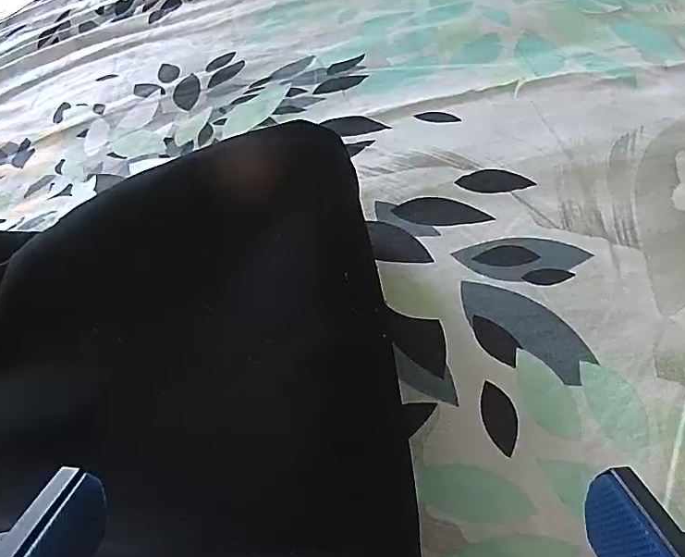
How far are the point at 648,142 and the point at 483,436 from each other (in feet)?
0.522

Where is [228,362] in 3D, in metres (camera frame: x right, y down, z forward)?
(-0.032, 0.024, 0.159)

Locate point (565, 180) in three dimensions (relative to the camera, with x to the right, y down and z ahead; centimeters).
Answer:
(9.3, -4.1, 22.3)

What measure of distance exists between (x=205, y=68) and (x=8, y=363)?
0.261 meters

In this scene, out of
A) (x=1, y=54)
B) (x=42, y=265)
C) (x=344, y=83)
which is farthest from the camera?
(x=1, y=54)

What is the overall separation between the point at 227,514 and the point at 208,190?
0.354 feet

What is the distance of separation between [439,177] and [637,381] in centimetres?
12.1

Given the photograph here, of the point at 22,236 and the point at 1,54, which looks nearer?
the point at 22,236

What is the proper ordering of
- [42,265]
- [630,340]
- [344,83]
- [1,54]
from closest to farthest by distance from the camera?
1. [630,340]
2. [42,265]
3. [344,83]
4. [1,54]

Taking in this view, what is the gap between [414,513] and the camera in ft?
0.429

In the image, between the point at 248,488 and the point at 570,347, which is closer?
the point at 248,488

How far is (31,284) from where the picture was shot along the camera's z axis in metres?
0.198

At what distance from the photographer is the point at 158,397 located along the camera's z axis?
0.160 meters

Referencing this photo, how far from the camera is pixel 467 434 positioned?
0.536 ft

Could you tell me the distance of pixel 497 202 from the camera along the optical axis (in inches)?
8.80

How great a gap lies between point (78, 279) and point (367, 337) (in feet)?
0.364

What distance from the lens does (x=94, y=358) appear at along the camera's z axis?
178 mm

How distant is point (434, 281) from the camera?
203 mm

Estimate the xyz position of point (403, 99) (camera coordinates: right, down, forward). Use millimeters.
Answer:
(33, -96, 294)

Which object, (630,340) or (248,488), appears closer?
(248,488)

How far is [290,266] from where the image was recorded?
170 millimetres

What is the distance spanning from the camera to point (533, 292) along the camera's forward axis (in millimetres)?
190
